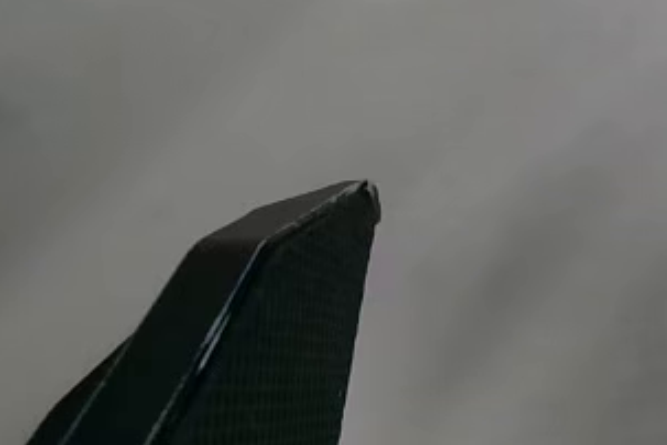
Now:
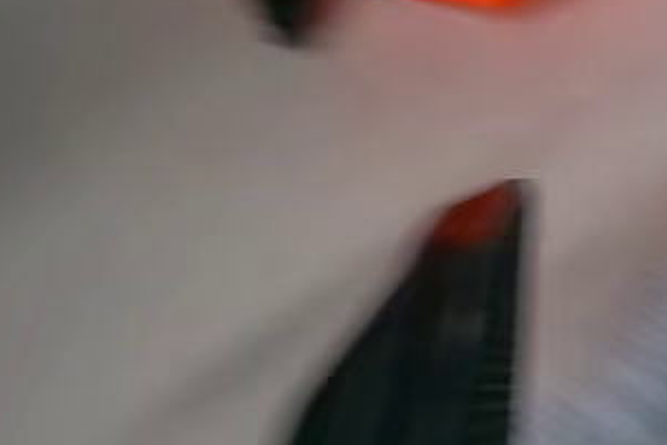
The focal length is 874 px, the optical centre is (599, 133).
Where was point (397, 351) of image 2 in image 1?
on the gripper
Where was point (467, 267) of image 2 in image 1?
on the gripper
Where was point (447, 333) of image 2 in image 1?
on the gripper
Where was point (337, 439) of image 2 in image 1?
on the gripper
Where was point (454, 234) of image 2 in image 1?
on the gripper
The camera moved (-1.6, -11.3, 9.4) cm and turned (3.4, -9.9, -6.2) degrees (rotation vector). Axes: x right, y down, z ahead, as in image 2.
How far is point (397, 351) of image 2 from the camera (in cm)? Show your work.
Match in image 1: it moves with the camera, so can't triangulate
Depth by eye ≈ 6.9 cm
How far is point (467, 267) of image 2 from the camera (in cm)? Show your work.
Match in image 1: it moves with the camera, so can't triangulate
Depth by eye ≈ 7.6 cm
